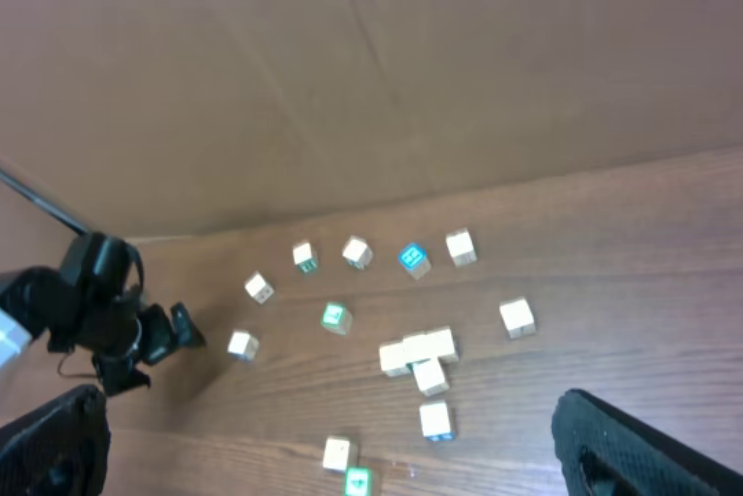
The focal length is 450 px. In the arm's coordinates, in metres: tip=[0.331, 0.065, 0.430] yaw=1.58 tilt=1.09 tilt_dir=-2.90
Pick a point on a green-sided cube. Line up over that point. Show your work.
Green-sided cube: at (359, 476)
Where the gripper would land: below the picture
Offset right in the picture ≈ -0.165 m
Offset up in the picture ≈ 0.049 m
Picture right, in the arm's axes = (cos(yaw), sin(yaw)) = (cos(1.58), sin(1.58)) = (-0.009, 1.000)
Picture up, in the arm's axes = (-sin(yaw), cos(yaw)) = (-1.000, -0.009)
Move = offset right * picture right + offset up * picture up = -0.165 * (-0.009, 1.000) + 0.049 * (-1.000, -0.009) = (-0.048, -0.165) m
New position = tip + move = (0.331, 0.065) + (-0.048, -0.165) = (0.283, -0.100) m
Distance to move = sqrt((-0.048)^2 + (-0.165)^2) = 0.172 m
Already lined up (within 0.02 m)? 0.172 >= 0.02, so no
